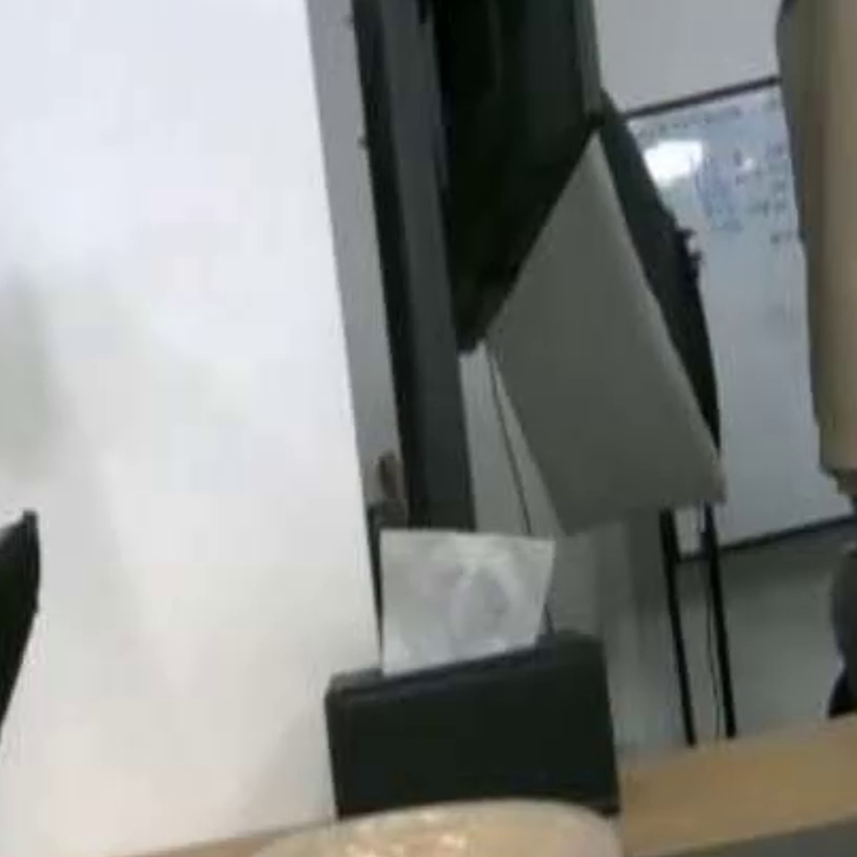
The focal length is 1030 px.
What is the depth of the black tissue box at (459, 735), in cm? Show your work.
True span ≈ 19.4 cm
Edge pixels: (329, 748), (612, 720)
Span in the image = √((612 - 329)² + (748 - 720)²) = 284 px
Depth = focal length × true span / span in the image = 1030 × 19.4 / 284 = 70.4 cm
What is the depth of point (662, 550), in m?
2.96
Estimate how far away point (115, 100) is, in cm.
91.3
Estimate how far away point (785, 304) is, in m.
2.78
